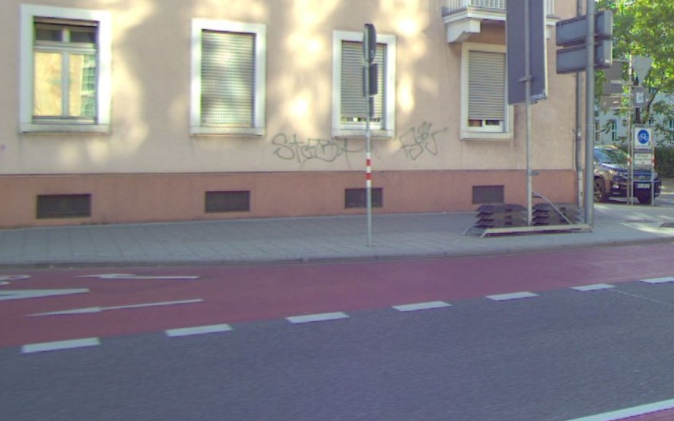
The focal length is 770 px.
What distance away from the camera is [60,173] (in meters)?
14.9

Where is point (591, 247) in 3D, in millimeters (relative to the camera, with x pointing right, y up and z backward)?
(3568, -526, -10567)

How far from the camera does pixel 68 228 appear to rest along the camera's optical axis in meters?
13.5

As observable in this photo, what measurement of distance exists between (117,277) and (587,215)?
8.88m

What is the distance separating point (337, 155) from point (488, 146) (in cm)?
366

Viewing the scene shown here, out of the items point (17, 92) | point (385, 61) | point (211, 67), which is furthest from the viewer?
point (385, 61)

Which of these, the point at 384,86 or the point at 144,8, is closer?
the point at 144,8

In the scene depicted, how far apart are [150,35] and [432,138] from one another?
6150 mm

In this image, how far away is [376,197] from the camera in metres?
16.9

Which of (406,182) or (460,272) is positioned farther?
(406,182)

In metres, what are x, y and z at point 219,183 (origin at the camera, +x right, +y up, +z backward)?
(-2.22, 0.53, -15.91)

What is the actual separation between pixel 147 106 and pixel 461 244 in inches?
281

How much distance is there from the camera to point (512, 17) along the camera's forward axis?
44.4 feet

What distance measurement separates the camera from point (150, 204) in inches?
608

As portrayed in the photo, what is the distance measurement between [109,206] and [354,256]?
6.43m

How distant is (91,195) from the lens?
1511 cm

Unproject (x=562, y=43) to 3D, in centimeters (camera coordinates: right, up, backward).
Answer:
(459, 327, -1517)

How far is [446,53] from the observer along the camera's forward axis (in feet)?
56.4

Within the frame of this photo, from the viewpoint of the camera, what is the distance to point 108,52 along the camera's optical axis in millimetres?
15017

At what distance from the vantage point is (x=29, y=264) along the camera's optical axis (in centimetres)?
1038

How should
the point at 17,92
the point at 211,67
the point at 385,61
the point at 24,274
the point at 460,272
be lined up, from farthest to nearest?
the point at 385,61 → the point at 211,67 → the point at 17,92 → the point at 24,274 → the point at 460,272

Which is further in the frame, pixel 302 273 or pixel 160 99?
pixel 160 99

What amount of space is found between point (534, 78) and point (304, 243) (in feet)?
16.3
